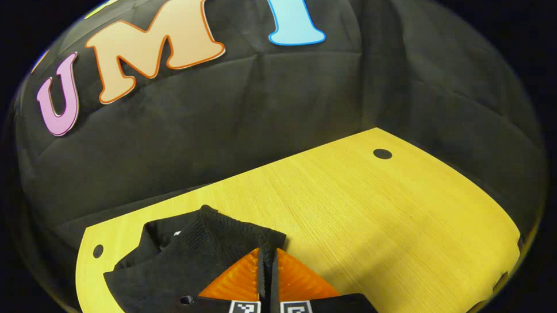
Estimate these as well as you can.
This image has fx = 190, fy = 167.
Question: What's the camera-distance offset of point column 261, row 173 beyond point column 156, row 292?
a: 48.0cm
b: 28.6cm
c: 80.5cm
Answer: b

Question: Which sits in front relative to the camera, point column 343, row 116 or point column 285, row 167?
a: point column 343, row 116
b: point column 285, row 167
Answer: b

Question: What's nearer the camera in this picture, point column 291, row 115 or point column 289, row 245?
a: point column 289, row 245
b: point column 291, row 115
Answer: a

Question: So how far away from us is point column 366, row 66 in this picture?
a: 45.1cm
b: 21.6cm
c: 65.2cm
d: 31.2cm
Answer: a

